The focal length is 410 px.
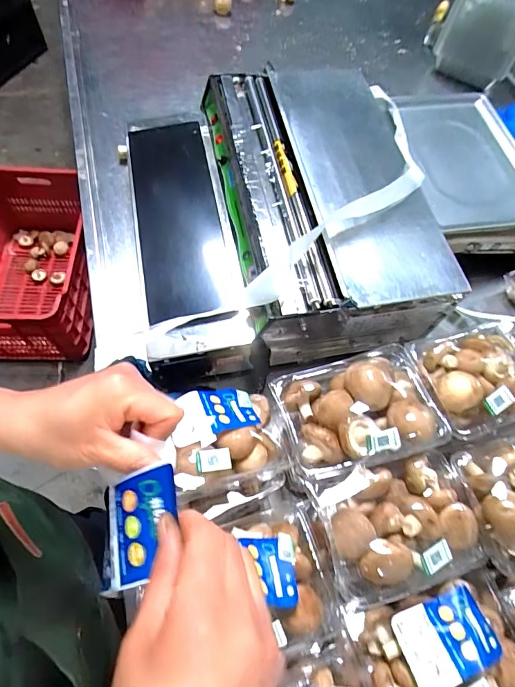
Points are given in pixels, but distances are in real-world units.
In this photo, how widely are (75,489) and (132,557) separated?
116.7cm

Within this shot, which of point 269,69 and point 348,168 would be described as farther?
point 269,69

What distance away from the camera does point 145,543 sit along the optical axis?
9.69 inches

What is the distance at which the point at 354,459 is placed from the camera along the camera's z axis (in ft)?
1.400

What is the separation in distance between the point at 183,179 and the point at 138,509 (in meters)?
0.560

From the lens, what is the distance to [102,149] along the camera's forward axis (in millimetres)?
820

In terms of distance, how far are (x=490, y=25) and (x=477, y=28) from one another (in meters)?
0.038

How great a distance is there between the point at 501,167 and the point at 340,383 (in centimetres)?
56.1

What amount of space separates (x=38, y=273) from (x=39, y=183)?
304mm

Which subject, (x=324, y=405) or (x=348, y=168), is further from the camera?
(x=348, y=168)

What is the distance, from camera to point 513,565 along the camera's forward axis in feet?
1.337

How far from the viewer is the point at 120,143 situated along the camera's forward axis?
805 mm

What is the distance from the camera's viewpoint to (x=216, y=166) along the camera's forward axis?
0.663 metres

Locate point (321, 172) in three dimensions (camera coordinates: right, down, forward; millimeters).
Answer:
(96, -257, 609)

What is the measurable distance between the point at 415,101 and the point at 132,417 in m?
0.848

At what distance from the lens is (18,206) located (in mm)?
1429

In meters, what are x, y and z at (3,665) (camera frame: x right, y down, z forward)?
(-0.145, 0.184, 0.232)

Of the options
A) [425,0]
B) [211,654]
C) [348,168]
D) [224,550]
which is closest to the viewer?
[211,654]

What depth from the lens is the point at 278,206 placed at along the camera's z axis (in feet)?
1.910

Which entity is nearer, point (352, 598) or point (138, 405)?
point (138, 405)

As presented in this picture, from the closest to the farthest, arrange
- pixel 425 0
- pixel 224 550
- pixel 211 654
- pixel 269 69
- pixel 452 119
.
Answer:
pixel 211 654 → pixel 224 550 → pixel 269 69 → pixel 452 119 → pixel 425 0

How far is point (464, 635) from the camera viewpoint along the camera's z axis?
1.211 ft

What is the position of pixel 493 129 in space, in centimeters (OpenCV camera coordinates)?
(44.4, -40.2, 76.5)
